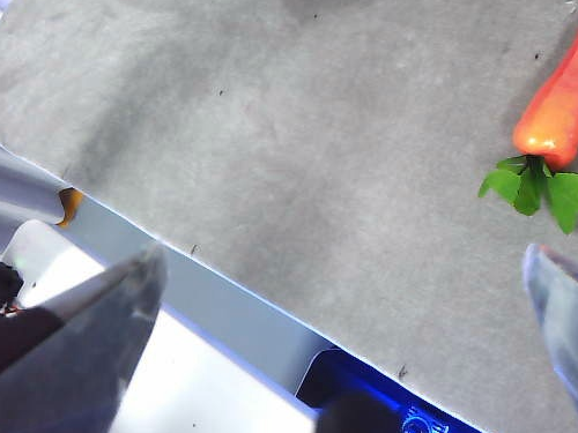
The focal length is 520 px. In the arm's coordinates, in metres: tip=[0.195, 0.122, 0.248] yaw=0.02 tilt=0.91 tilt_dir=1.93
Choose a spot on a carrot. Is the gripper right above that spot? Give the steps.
Carrot: at (553, 125)
Going straight down, the gripper lands at: (493, 357)
Offset right in the image ~ 0.059 m
Offset up in the image ~ 0.135 m
Image right, in the arm's axes = (cos(yaw), sin(yaw)) = (cos(0.02), sin(0.02)) = (1.000, 0.020)
Image up, in the arm's axes = (-sin(yaw), cos(yaw)) = (-0.020, 1.000)
Move = offset right * image right + offset up * image up = 0.059 * (1.000, 0.020) + 0.135 * (-0.020, 1.000) = (0.056, 0.136) m
Target = tip + move = (0.195, 0.122) + (0.056, 0.136) = (0.251, 0.258) m
Length of the move = sqrt(0.056**2 + 0.136**2) = 0.147 m
Lined up (within 0.02 m)? 0.147 >= 0.02, so no
